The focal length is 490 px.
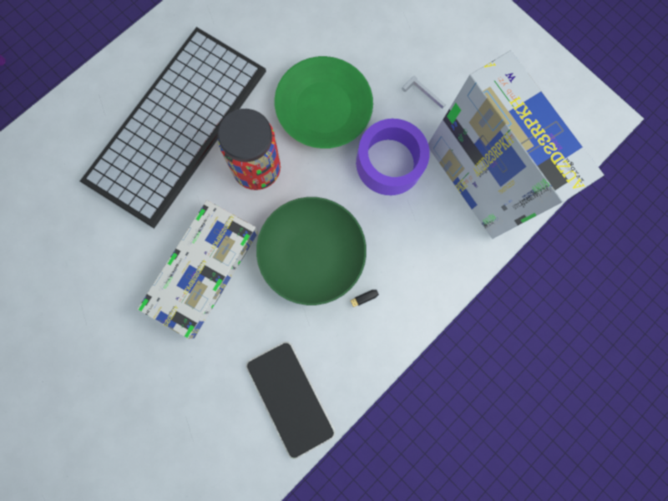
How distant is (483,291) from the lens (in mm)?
1435

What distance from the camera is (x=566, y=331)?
142.5cm

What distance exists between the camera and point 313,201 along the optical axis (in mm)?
708

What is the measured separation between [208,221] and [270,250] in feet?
0.318

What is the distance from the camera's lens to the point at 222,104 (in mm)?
741

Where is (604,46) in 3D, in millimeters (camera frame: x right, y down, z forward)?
(882, -665, 1586)

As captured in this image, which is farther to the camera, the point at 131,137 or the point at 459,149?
the point at 131,137

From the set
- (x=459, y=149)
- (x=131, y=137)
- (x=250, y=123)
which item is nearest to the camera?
(x=250, y=123)

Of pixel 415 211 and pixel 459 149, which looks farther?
pixel 415 211

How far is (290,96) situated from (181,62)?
0.176m

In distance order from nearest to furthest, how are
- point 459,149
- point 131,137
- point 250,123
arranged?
1. point 250,123
2. point 459,149
3. point 131,137

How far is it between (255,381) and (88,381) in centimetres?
23.5

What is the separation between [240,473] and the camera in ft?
2.199

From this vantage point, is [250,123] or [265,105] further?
[265,105]

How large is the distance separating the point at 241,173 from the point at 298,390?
311 mm

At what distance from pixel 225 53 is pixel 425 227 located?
409 mm

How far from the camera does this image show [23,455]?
66.3 centimetres

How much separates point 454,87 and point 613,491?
4.074 ft

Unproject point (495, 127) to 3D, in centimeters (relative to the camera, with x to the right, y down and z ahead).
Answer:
(18.7, -14.3, 56.4)

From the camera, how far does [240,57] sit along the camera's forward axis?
75.8 cm

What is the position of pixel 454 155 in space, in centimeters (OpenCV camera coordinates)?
(17.2, -13.5, 69.5)

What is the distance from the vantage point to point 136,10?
1541 mm

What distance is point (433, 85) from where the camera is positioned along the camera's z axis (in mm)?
779
